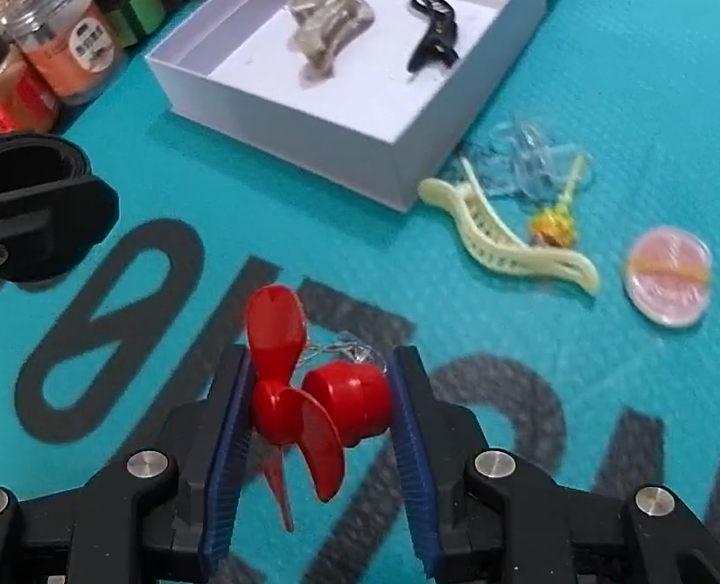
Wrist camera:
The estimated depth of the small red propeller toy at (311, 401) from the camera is 10 cm.
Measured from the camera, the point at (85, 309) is 32 cm away.
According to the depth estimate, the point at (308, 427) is 10 cm from the camera.
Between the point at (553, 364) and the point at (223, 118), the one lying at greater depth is the point at (223, 118).
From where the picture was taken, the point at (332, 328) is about 29 cm away.
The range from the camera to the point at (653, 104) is 31 cm.
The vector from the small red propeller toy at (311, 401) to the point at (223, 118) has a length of 30 cm.
